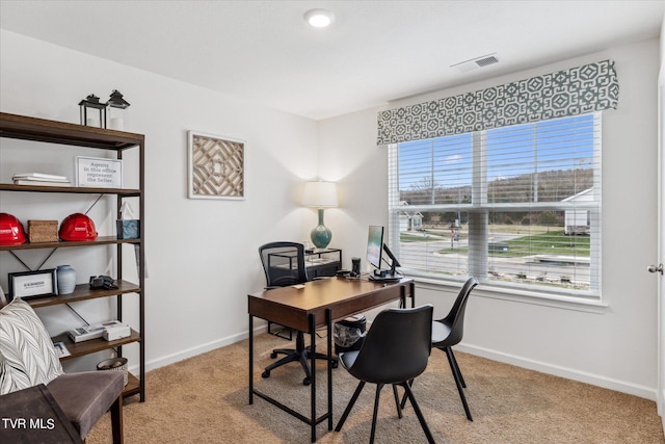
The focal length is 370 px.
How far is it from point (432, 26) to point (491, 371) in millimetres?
2587

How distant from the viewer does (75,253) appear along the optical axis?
267cm

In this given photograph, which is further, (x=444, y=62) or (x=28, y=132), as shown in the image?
(x=444, y=62)

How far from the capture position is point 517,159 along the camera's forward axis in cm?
314

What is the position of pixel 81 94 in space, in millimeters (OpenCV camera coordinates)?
(-1815, -924, 2709)

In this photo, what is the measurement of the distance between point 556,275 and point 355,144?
2359 mm

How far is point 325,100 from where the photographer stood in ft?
12.5

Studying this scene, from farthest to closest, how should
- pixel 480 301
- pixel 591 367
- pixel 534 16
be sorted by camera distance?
pixel 480 301 → pixel 591 367 → pixel 534 16

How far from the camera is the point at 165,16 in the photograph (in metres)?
2.20

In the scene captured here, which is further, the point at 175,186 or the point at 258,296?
the point at 175,186

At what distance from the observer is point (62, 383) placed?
1783 millimetres

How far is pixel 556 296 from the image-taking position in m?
2.90

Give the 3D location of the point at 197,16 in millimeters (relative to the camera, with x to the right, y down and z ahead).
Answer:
(-792, -1211, 2205)

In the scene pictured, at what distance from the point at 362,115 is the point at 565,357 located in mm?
2955

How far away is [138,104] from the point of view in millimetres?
2992

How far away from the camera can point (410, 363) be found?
1.90 m

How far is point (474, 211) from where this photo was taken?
134 inches

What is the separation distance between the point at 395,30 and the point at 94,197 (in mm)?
2416

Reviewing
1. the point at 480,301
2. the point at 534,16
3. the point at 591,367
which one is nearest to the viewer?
the point at 534,16

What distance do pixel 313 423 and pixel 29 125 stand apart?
228cm

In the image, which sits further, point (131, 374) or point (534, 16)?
point (131, 374)

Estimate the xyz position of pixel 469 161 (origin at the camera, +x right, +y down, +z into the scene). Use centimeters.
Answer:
(125, -55, 342)

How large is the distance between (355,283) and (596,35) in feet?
7.67
